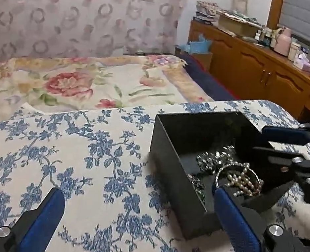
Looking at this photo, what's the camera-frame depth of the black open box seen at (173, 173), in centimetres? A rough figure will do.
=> I'd say 19 centimetres.
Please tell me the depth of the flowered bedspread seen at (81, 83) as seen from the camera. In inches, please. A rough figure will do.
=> The flowered bedspread seen at (81, 83) sits about 39 inches away.
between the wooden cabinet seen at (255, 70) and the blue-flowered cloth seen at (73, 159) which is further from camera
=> That would be the wooden cabinet.
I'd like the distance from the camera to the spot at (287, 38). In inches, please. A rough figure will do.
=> Looks like 52 inches.
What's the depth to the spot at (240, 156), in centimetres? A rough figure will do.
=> Looks like 27 centimetres.
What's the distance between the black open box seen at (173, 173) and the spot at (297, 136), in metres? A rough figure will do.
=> I get 0.14 metres.
